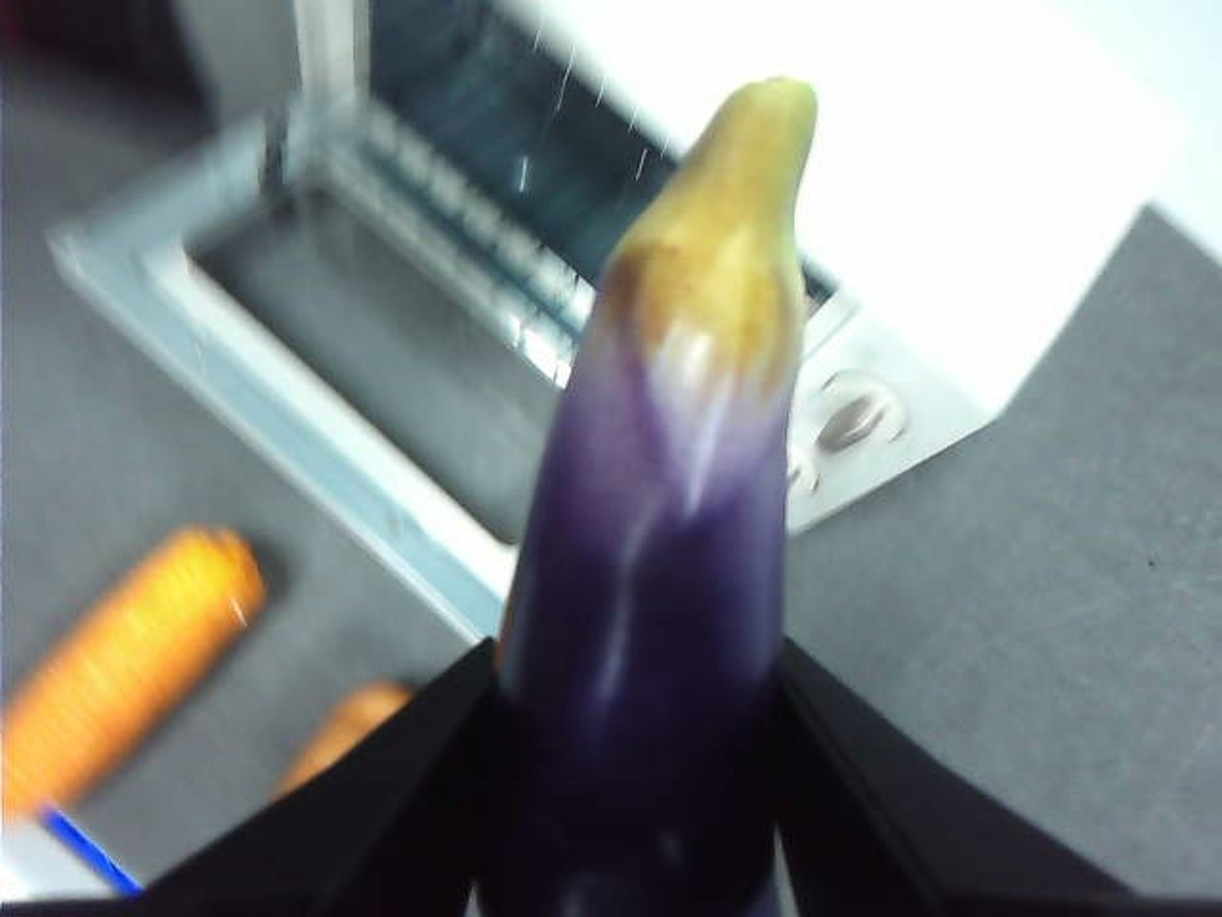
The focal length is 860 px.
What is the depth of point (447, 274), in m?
0.50
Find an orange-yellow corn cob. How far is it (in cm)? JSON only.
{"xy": [138, 650], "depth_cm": 34.6}
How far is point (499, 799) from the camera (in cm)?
9.7
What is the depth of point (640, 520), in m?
0.08
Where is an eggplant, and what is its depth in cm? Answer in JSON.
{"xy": [638, 648], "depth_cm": 8.4}
